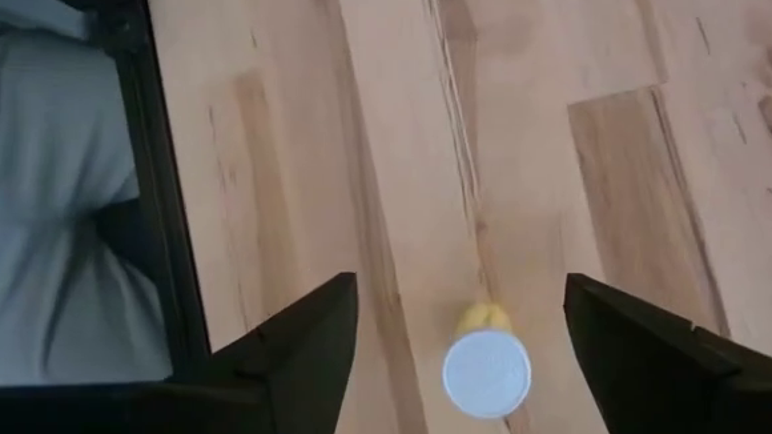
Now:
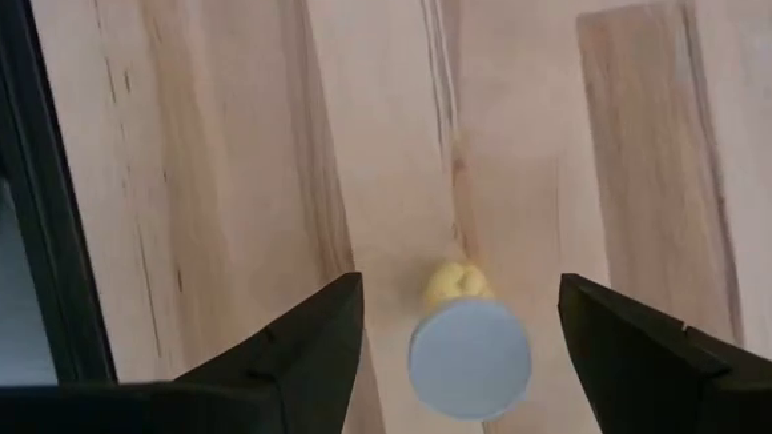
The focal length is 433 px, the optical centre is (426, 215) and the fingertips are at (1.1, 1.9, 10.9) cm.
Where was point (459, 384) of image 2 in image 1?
[481, 389]
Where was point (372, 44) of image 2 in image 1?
[410, 139]
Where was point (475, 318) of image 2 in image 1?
[489, 341]
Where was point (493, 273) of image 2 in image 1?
[512, 311]
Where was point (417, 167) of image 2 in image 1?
[448, 228]
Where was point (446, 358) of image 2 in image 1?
[470, 371]
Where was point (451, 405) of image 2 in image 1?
[476, 404]
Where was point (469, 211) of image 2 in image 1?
[491, 261]
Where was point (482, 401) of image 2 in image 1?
[499, 401]
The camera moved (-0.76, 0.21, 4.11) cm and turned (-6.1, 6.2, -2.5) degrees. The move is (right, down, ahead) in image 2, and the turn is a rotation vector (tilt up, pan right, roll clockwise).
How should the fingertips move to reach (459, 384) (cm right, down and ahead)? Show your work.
Match in image 1: (481, 389)
Lens distortion: small
With the camera's turn undone = (481, 389) rotated by (6.1, -6.2, 2.5) degrees = (426, 338)
Shift in y = 338 − 384 = -46 px
Pixels from centre = 338 − 215 = 123 px
Depth = (focal length × move down − pixels from centre × move ahead) ÷ shift = (433 × 0.21 − 123 × 4.11) ÷ (-46) = (90.93 − 505.53) ÷ (-46) = -414.6 ÷ (-46) = 9.0 cm
Right of the camera = (x − centre x) × depth ÷ focal length = (459 − 426) × 9.0 ÷ 433 = 0.7 cm
Down from the camera = (y − centre y) × depth ÷ focal length = (384 − 215) × 9.0 ÷ 433 = 3.5 cm
From the fingertips = (right, down, depth) − fingertips = (0.7, 3.5, 9.0) − (1.1, 1.9, 10.9) = (-0.4, 1.6, -1.9) cm
If I closed now, would that point be between the fingertips? yes
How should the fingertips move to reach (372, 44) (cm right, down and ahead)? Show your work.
Match in image 1: (410, 139)
Lens distortion: small
With the camera's turn undone = (410, 139) rotated by (6.1, -6.2, 2.5) degrees = (366, 88)
Shift in y = 88 − 44 = 44 px
Pixels from centre = 88 − 215 = -127 px
Depth = (focal length × move down − pixels from centre × move ahead) ÷ shift = (433 × 0.21 − (-127) × 4.11) ÷ 44 = (90.93 − (-521.97)) ÷ 44 = 612.9 ÷ 44 = 13.9 cm
Right of the camera = (x − centre x) × depth ÷ focal length = (372 − 426) × 13.9 ÷ 433 = -1.7 cm
Down from the camera = (y − centre y) × depth ÷ focal length = (44 − 215) × 13.9 ÷ 433 = -5.5 cm
From the fingertips = (right, down, depth) − fingertips = (-1.7, -5.5, 13.9) − (1.1, 1.9, 10.9) = (-2.8, -7.4, 3.0) cm
If I closed now, would that point be between the fingertips? no
